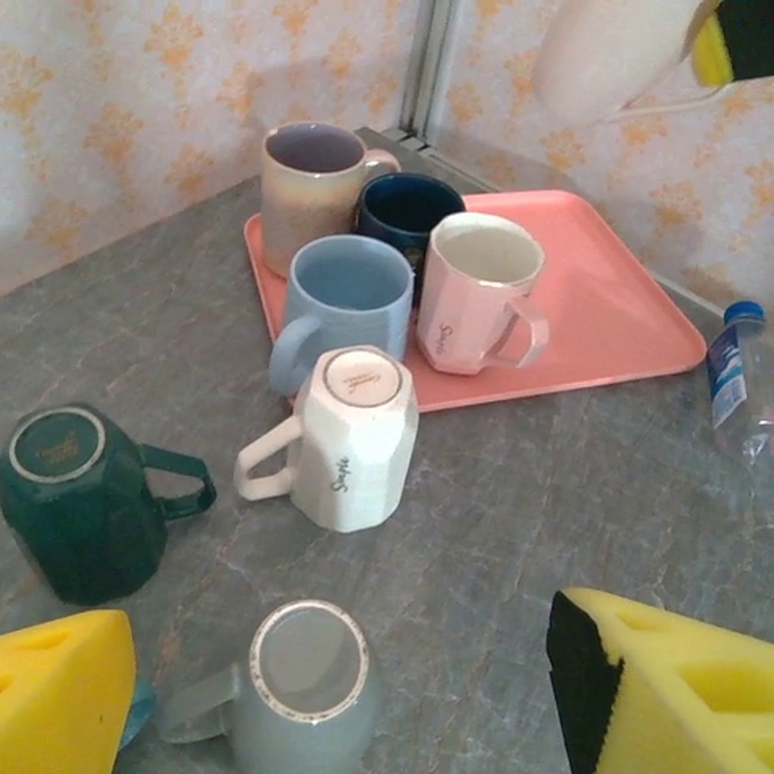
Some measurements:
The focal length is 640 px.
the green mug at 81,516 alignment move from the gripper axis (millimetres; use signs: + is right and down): [-131, 126]
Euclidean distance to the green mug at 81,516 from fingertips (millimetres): 263
